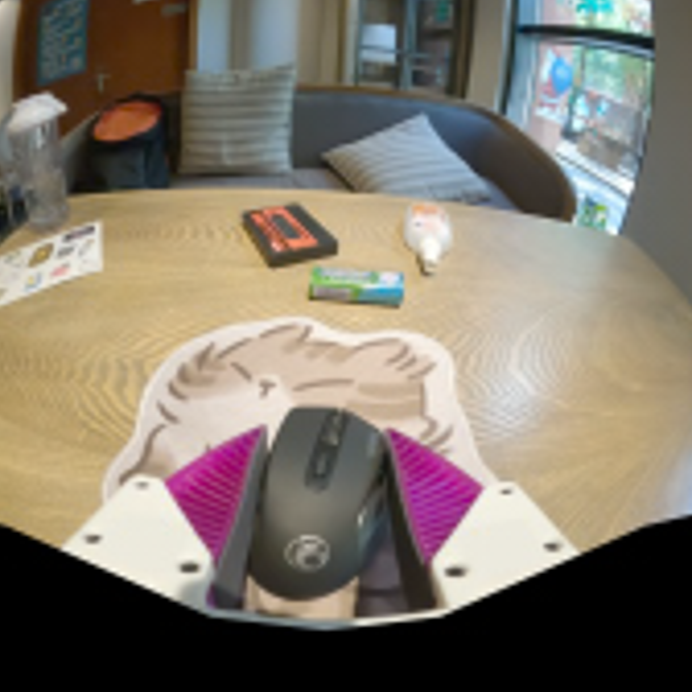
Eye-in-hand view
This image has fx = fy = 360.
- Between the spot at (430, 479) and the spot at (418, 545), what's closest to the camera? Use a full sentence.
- Depth-wise, of the spot at (430, 479) and the spot at (418, 545), the nearer is the spot at (418, 545).
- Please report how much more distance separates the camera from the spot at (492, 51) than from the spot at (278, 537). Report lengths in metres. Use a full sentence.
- The depth of the spot at (492, 51) exceeds that of the spot at (278, 537) by 1.347 meters.
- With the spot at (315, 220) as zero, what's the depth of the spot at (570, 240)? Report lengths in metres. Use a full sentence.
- The offset in depth of the spot at (570, 240) relative to the spot at (315, 220) is 0.086 meters.
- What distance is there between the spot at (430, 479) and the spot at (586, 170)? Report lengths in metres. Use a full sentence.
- From the spot at (430, 479) to the spot at (586, 170) it is 1.855 meters.
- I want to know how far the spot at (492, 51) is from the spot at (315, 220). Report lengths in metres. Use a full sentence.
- The actual distance between the spot at (492, 51) and the spot at (315, 220) is close to 2.103 meters.
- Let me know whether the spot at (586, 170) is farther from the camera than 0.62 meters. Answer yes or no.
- yes
